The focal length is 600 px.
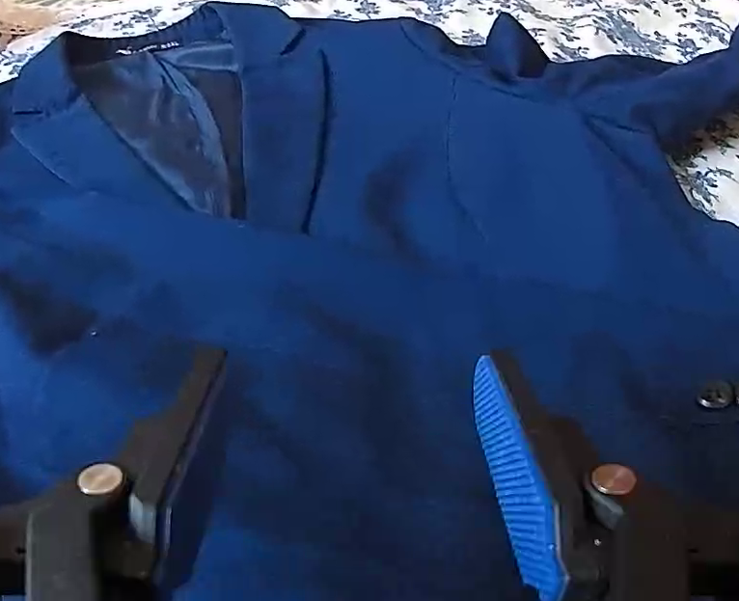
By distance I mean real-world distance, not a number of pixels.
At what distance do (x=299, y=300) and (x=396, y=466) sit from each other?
77mm

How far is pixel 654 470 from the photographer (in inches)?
6.10

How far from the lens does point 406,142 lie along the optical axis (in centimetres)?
31.7

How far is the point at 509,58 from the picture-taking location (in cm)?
35.6

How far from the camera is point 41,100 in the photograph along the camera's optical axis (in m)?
0.342

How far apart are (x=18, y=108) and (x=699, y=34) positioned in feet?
2.012

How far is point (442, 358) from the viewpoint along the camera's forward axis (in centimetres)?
19.8

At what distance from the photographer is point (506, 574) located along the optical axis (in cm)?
13.1

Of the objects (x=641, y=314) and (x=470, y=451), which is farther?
(x=641, y=314)

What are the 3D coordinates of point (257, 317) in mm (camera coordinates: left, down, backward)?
(40, 7, -208)

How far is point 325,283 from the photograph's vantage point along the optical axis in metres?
0.223

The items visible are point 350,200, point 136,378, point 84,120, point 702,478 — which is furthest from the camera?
point 84,120

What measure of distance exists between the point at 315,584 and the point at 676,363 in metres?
0.140

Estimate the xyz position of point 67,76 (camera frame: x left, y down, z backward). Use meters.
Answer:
(0.211, -0.148, -0.350)

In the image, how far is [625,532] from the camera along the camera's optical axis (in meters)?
0.069

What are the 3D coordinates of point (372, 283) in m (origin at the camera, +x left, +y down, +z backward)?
(-0.001, -0.007, -0.226)

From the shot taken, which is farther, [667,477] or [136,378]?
[136,378]

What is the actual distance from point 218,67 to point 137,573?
1.257ft

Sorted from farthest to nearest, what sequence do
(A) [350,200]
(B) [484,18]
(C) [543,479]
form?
(B) [484,18] > (A) [350,200] > (C) [543,479]

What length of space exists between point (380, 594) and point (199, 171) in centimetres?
23.0

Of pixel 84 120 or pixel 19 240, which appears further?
pixel 84 120

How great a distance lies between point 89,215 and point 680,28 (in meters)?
0.563

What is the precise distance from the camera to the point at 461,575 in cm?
13.2
